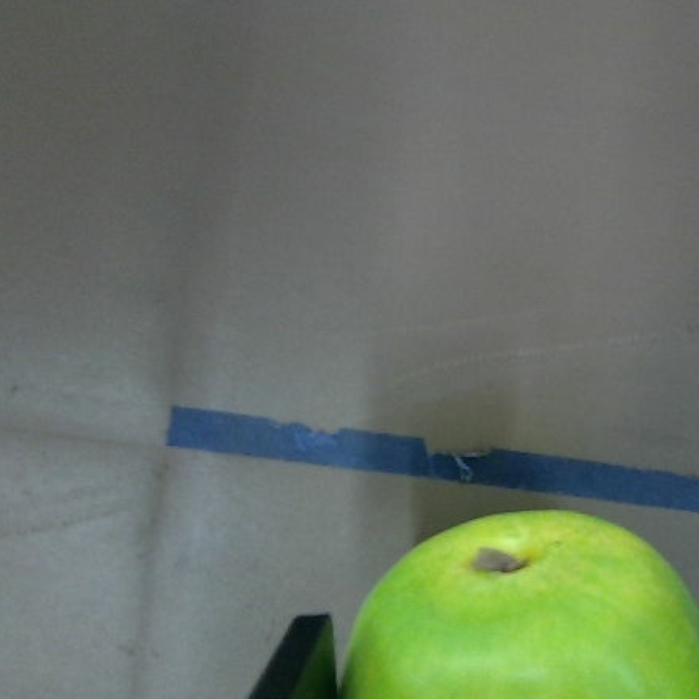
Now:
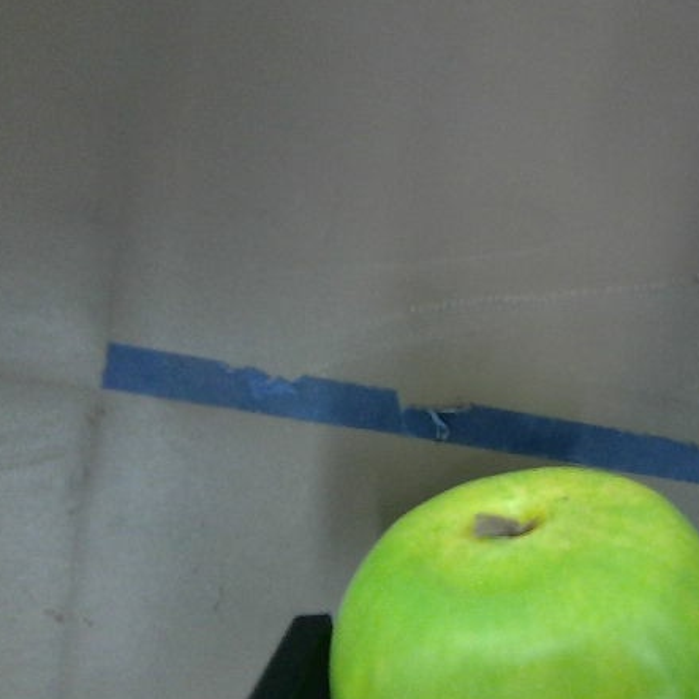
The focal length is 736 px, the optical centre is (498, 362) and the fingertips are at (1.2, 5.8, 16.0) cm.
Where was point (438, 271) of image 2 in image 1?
[458, 331]
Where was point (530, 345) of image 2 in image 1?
[542, 393]
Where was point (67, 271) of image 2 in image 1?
[134, 346]
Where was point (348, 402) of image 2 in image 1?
[382, 450]
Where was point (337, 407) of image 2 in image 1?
[372, 454]
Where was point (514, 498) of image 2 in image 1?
[518, 537]
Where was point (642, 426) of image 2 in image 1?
[646, 462]
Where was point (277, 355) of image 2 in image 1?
[318, 411]
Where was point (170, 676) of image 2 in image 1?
out of view
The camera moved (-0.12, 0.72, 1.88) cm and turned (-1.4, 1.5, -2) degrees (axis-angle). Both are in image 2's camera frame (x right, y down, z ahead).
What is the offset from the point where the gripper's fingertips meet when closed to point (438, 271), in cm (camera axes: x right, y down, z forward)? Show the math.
Match in image 1: (458, 331)
Lens distortion: small
Corrected for the turn = (458, 331) rotated by (1.4, -1.5, 2) degrees = (440, 311)
Disparity in y = 311 − 271 = 40 px
Pixels from centre = 311 − 362 = -51 px
Depth = (focal length × move down − pixels from centre × move ahead) / disparity = (736 × 0.72 − (-51) × 1.88) / 40 = (529.92 − (-95.88)) / 40 = 625.8 / 40 = 15.6 cm
Right of the camera = (x − centre x) × depth / focal length = (438 − 498) × 15.6 / 736 = -1.3 cm
Down from the camera = (y − centre y) × depth / focal length = (271 − 362) × 15.6 / 736 = -1.9 cm
From the fingertips = (right, down, depth) − fingertips = (-1.3, -1.9, 15.6) − (1.2, 5.8, 16.0) = (-2.5, -7.7, -0.4) cm
Between the fingers? no
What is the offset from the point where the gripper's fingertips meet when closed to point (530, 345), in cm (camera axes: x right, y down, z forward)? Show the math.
Match in image 1: (542, 393)
Lens distortion: small
Corrected for the turn = (542, 393) rotated by (1.4, -1.5, 2) degrees = (522, 376)
Disparity in y = 376 − 345 = 31 px
Pixels from centre = 376 − 362 = 14 px
Depth = (focal length × move down − pixels from centre × move ahead) / disparity = (736 × 0.72 − 14 × 1.88) / 31 = (529.92 − 26.32) / 31 = 503.6 / 31 = 16.2 cm
Right of the camera = (x − centre x) × depth / focal length = (530 − 498) × 16.2 / 736 = 0.7 cm
Down from the camera = (y − centre y) × depth / focal length = (345 − 362) × 16.2 / 736 = -0.4 cm
From the fingertips = (right, down, depth) − fingertips = (0.7, -0.4, 16.2) − (1.2, 5.8, 16.0) = (-0.5, -6.2, 0.2) cm
Between the fingers? no
